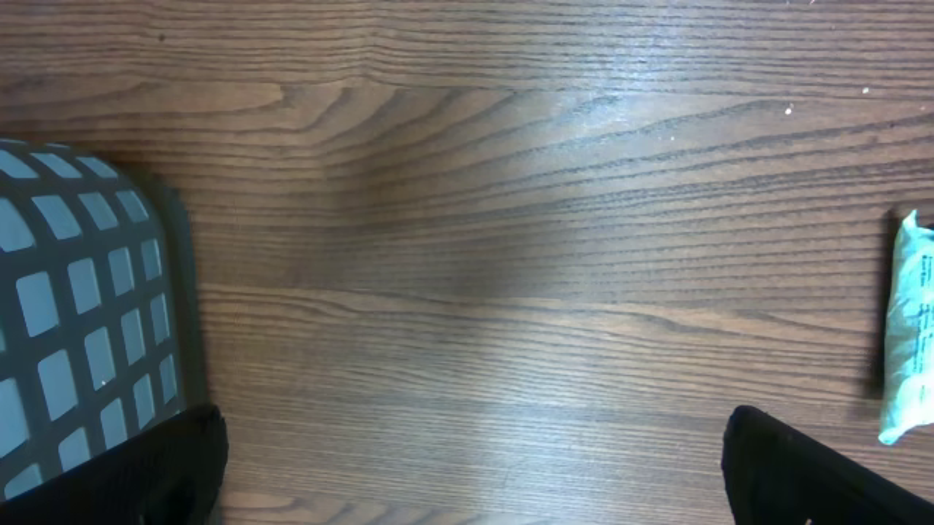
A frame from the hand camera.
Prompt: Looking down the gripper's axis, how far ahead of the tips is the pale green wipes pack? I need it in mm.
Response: The pale green wipes pack is 152 millimeters ahead.

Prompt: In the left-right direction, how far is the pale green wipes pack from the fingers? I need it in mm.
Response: Roughly 247 millimeters right.

